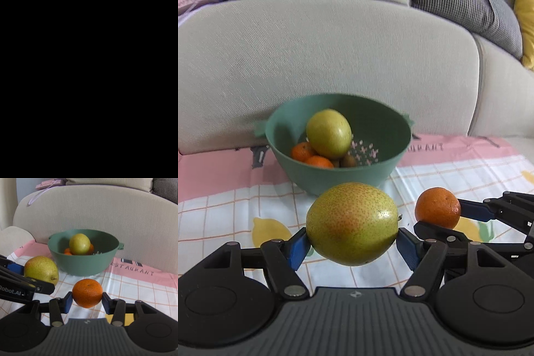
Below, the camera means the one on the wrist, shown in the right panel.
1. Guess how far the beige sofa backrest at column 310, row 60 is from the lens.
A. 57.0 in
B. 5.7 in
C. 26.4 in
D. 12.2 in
D.
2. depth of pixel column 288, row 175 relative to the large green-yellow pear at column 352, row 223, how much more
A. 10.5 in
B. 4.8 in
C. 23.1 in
B.
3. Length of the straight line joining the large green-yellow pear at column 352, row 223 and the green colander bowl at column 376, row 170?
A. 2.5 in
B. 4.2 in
B.
